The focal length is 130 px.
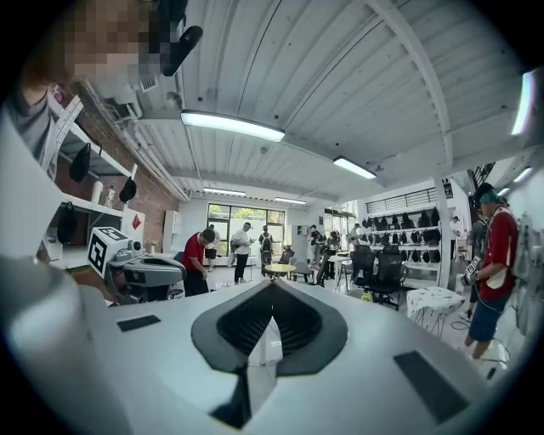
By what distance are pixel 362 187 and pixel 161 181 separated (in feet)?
18.57

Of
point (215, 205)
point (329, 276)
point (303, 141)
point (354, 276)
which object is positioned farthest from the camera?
point (215, 205)

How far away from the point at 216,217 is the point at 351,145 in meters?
4.74

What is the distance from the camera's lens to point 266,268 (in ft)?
7.89

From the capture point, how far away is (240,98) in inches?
47.51

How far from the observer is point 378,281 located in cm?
191.8

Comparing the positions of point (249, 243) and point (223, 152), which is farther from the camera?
point (249, 243)

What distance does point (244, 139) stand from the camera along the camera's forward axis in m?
1.97

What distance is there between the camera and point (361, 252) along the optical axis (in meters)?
2.19

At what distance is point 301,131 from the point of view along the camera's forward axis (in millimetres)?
1745

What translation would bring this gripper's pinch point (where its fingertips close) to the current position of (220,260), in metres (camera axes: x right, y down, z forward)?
(-1.990, 1.584, 4.442)

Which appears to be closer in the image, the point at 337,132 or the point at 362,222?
the point at 337,132

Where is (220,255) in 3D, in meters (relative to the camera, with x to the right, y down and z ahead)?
(-2.054, 1.484, 4.706)

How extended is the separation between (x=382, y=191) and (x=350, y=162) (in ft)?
8.17

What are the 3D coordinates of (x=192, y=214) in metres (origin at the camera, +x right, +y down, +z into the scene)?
(-3.077, -0.107, 4.439)

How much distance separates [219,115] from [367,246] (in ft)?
10.31

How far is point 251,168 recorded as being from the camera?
9.652ft

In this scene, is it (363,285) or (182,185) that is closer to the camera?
(363,285)

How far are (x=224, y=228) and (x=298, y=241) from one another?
2.92 metres

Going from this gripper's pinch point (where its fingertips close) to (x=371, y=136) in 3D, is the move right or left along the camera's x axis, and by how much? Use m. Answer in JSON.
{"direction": "right", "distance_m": 1.604}

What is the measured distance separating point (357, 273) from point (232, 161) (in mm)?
3546

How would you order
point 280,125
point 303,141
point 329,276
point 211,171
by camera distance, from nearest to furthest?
point 280,125 → point 303,141 → point 211,171 → point 329,276

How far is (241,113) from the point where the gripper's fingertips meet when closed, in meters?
2.00

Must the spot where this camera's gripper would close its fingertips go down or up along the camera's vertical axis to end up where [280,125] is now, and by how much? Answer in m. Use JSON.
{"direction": "up", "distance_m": 1.406}

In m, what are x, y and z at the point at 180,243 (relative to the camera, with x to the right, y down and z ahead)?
(-3.403, 0.960, 4.088)

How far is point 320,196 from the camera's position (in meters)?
4.40

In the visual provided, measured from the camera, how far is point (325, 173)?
3.02 metres
